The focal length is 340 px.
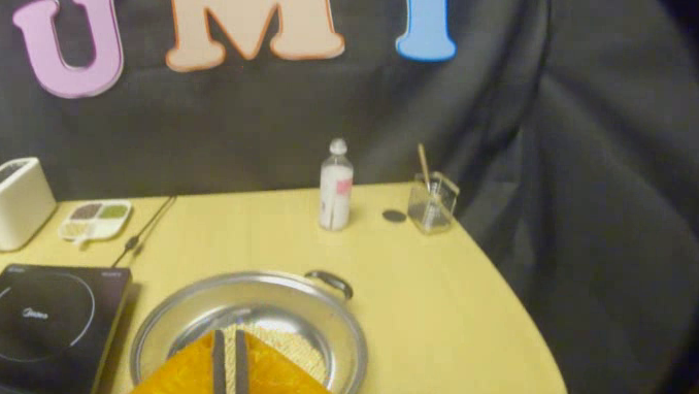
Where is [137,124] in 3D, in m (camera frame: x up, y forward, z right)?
(0.190, 0.606, -0.455)

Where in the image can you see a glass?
[432, 202]

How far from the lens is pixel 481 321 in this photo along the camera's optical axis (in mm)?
490

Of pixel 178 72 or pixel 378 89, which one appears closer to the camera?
pixel 178 72

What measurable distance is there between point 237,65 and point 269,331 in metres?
0.570

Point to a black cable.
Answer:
(132, 243)

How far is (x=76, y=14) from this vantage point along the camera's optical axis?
1.352 ft

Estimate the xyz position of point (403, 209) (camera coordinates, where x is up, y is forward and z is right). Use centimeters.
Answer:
(-3.4, 78.7, 13.1)

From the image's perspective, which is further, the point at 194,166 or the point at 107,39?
the point at 194,166

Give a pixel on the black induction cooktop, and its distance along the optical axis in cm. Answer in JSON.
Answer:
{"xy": [36, 339], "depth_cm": 24.8}

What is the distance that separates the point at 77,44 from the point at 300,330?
2.500 feet

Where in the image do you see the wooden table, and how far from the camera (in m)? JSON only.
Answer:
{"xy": [454, 333], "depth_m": 0.465}

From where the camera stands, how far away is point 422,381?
15.09 inches

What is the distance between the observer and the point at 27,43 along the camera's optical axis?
376mm

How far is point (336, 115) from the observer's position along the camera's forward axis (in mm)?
736

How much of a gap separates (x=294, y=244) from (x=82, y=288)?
1.291 feet

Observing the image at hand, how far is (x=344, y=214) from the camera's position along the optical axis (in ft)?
2.217

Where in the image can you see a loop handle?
(331, 282)

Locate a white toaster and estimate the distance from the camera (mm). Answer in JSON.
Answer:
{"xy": [9, 202], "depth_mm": 400}

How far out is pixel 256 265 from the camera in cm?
56.2

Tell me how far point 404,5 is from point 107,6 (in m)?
0.642

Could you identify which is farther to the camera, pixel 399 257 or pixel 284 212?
pixel 284 212

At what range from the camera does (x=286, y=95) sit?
2.222 feet
